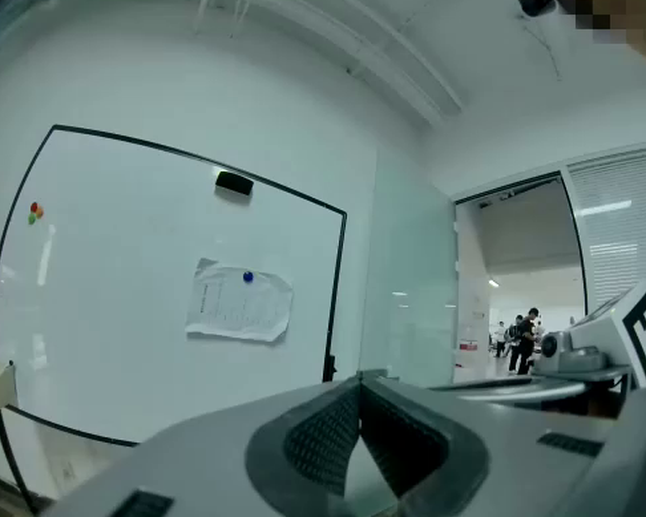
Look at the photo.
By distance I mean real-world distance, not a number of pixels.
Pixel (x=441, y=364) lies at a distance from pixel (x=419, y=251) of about 0.8 meters.
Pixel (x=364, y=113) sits 1.5 meters from the camera.
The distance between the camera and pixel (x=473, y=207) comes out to 2.6 meters.
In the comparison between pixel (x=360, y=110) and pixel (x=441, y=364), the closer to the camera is pixel (x=441, y=364).
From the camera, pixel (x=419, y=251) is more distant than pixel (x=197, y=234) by 0.6 meters.
